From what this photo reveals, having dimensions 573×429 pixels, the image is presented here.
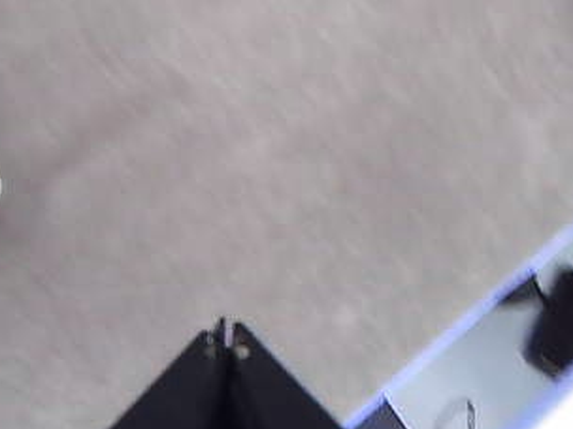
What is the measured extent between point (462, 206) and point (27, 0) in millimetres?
213

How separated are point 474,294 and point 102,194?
0.17m

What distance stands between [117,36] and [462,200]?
0.17m

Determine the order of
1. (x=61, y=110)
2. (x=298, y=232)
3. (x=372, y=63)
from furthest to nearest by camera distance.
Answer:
(x=372, y=63)
(x=298, y=232)
(x=61, y=110)

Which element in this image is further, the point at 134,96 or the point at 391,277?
the point at 391,277

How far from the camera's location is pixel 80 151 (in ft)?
1.12

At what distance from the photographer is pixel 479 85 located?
421 mm

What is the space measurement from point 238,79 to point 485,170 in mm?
125

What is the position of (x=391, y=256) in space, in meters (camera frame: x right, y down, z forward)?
(0.046, 0.018, 0.380)

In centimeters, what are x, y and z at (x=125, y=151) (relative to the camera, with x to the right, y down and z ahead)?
(-6.6, -2.6, 34.7)

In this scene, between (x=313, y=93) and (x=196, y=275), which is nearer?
(x=196, y=275)

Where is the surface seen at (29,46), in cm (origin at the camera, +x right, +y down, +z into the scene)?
(-10.6, -6.9, 34.3)

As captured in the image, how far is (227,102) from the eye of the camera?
370 millimetres

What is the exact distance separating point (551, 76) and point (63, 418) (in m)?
0.29

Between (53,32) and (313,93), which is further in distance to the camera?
(313,93)

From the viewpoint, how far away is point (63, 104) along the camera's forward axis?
342 millimetres

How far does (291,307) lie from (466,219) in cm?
9.7

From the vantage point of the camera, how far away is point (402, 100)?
403 millimetres

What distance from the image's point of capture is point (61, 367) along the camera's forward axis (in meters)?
0.32

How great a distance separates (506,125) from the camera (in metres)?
0.42

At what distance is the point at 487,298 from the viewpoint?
15.40 inches

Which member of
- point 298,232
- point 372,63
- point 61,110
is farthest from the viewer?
point 372,63

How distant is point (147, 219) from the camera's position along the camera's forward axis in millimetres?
344
